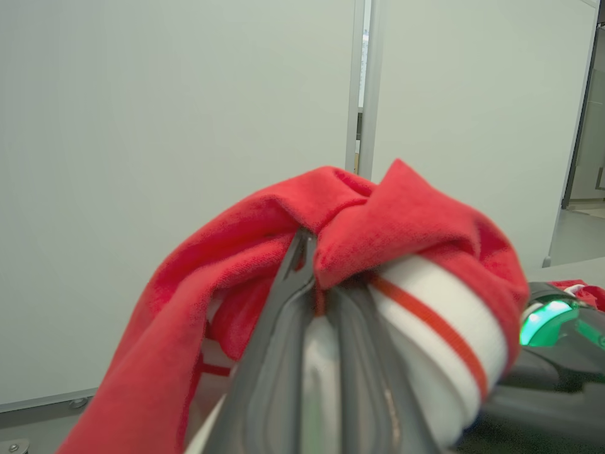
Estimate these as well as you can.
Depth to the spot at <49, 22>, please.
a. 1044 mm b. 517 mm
b

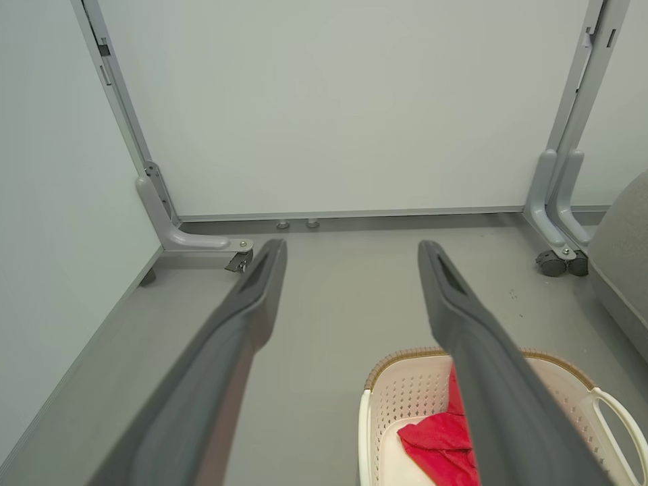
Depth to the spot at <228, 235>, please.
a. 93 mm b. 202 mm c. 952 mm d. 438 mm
c

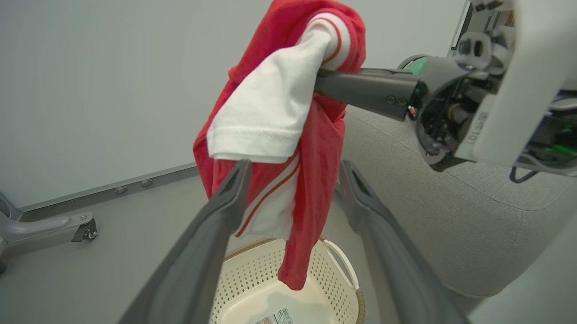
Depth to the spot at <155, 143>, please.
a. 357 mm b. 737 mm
b

